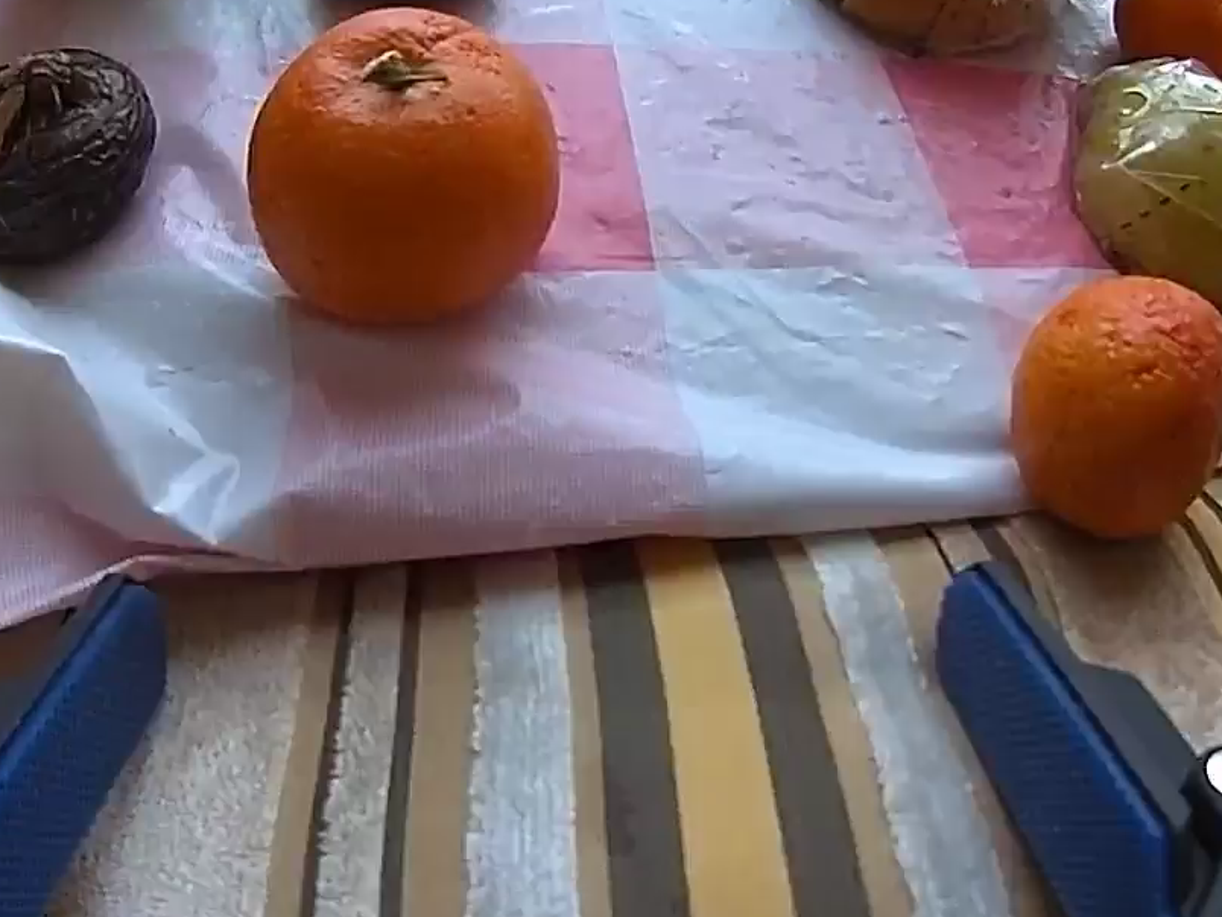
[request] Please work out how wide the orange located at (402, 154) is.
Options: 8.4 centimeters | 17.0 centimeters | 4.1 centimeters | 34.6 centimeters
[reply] 4.1 centimeters
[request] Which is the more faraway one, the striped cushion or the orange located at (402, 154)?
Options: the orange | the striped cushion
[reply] the orange
